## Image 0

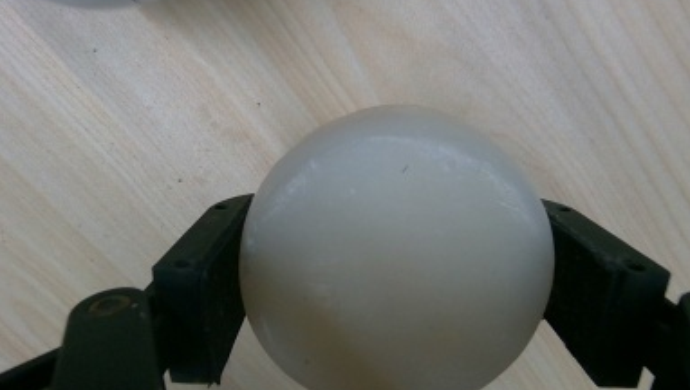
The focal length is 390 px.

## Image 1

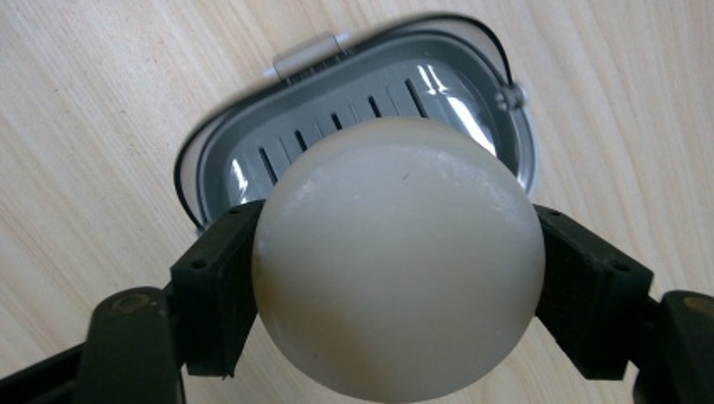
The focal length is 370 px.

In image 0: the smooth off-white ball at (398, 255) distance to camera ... 7.5 cm
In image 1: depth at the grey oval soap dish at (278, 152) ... 17.4 cm
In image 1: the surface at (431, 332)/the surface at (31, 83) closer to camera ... The surface at (431, 332)
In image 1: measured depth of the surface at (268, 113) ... 16.9 cm
